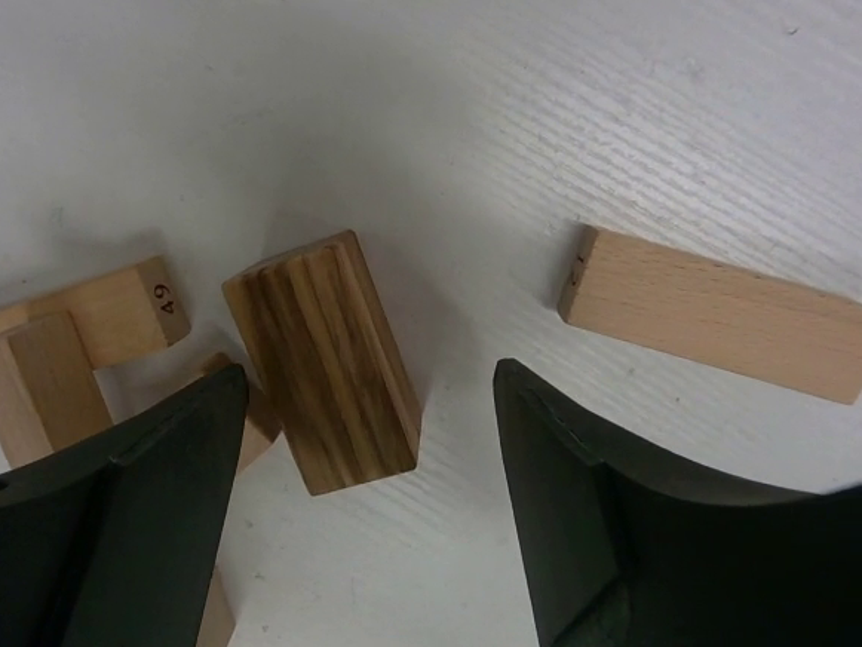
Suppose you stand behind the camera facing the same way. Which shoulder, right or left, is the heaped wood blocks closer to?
left
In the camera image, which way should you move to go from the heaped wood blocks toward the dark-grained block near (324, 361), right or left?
right
